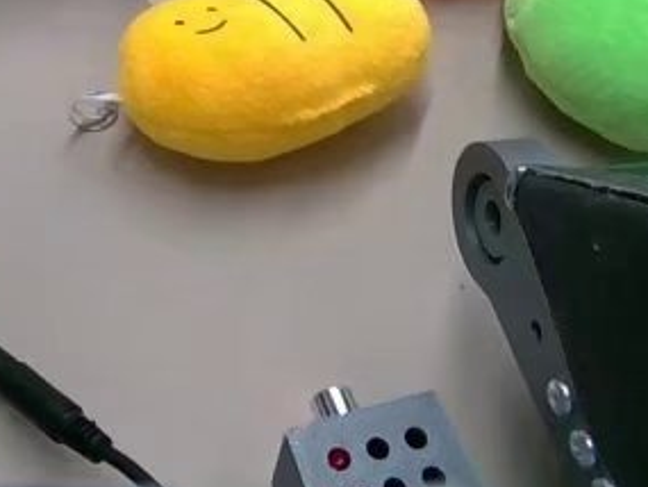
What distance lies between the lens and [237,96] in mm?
273

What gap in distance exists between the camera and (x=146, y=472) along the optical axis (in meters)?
0.244

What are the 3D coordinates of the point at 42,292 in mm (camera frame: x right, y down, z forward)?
(-86, 15, 269)

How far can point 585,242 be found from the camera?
9.4 centimetres

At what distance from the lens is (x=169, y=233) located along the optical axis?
0.287m

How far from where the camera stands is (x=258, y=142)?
283 mm

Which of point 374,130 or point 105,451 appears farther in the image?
point 374,130

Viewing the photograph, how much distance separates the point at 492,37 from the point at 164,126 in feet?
0.474

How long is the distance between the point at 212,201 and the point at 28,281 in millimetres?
65

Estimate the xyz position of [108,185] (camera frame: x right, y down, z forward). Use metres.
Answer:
(-0.072, -0.019, 0.293)

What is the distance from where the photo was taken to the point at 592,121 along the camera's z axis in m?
0.313

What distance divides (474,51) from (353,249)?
4.08 inches

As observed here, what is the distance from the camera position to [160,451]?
251 millimetres

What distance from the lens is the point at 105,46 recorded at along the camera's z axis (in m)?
0.327

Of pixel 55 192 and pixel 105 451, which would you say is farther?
pixel 55 192

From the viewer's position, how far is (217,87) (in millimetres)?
272

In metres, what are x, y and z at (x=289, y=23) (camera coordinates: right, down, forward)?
(-0.011, -0.070, 0.281)

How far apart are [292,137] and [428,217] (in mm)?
53

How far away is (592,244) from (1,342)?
0.681 feet

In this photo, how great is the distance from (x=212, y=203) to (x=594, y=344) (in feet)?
0.698
